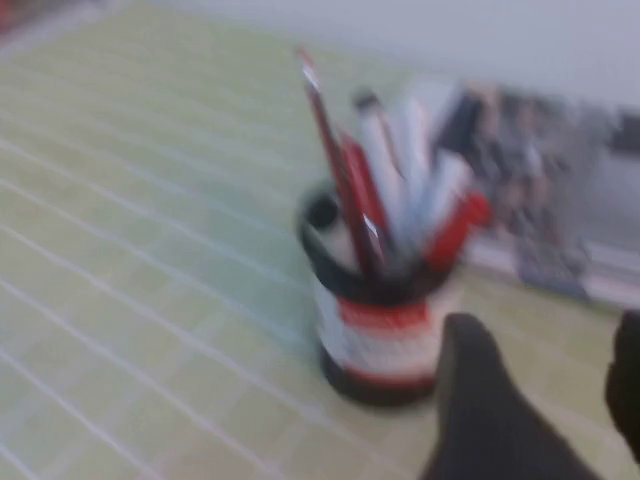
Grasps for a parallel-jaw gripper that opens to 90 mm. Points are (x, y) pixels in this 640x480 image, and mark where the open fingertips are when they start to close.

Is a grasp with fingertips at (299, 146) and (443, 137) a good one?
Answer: Yes

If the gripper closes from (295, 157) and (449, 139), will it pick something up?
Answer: Yes

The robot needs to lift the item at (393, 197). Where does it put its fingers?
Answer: [[304, 170], [450, 140]]

